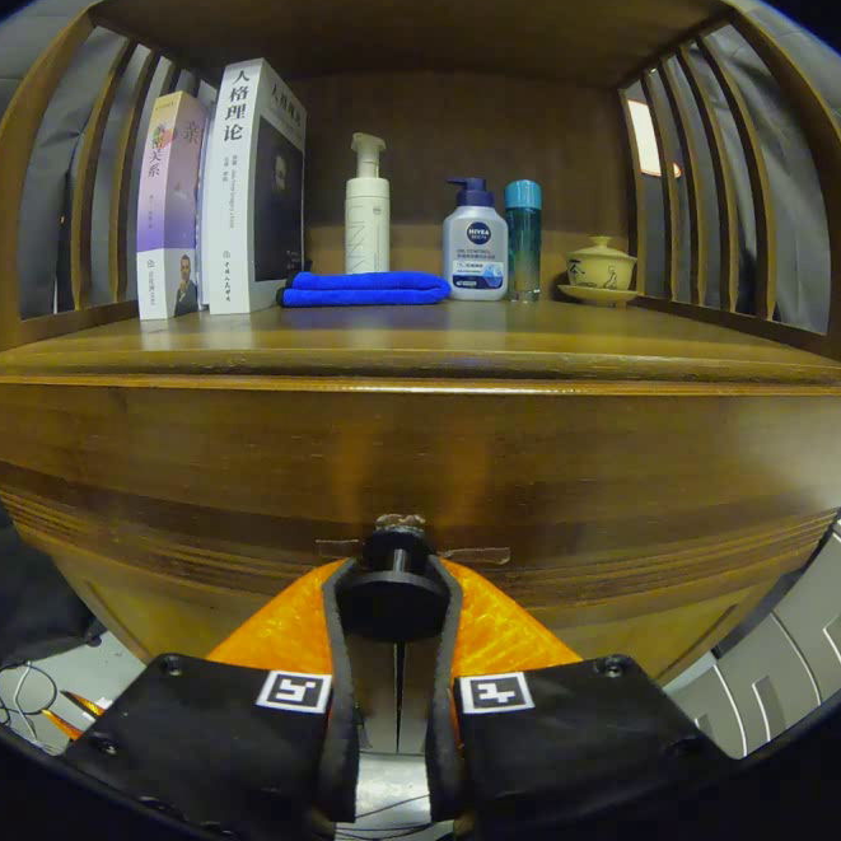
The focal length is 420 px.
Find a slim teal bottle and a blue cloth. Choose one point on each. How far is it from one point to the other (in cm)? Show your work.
Slim teal bottle: at (521, 190), depth ~ 33.9 cm
Blue cloth: at (361, 289), depth ~ 32.1 cm
Offset in the image plane ~ 19.4 cm
Depth offset = 33.9 - 32.1 = 1.8 cm
Straight-line distance = sqrt(offset in the image plane**2 + depth offset**2) = sqrt(19.4**2 + 1.8**2) = 19.5 cm
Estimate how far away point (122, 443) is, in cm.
15.9
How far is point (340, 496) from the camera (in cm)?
16.1
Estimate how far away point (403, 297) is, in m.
0.319
